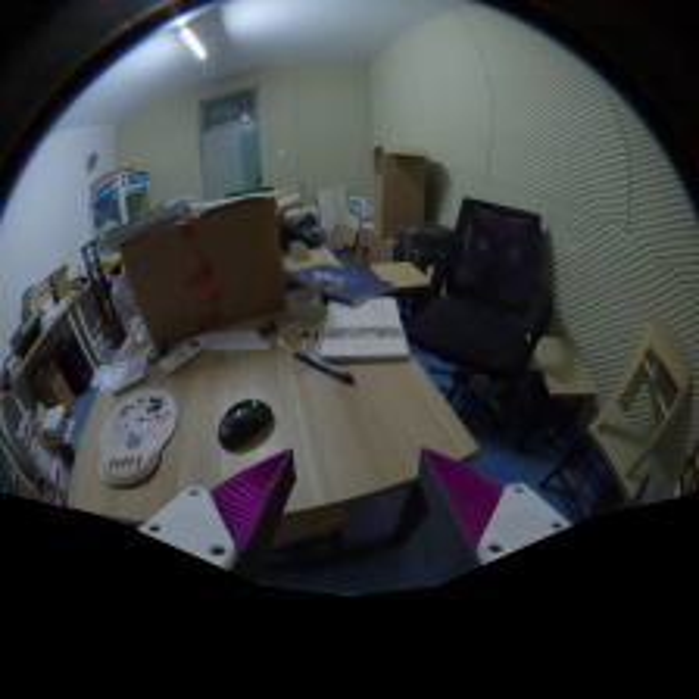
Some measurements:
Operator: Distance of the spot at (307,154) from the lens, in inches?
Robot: 120.4 inches
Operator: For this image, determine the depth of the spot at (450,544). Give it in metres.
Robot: 0.080 metres
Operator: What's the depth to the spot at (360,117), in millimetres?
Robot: 2834 millimetres
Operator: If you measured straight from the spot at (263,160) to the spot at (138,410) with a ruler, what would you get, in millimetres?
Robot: 3793 millimetres
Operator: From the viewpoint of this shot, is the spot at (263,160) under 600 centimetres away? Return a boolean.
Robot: true
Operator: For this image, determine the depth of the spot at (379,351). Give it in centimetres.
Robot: 54.5 centimetres
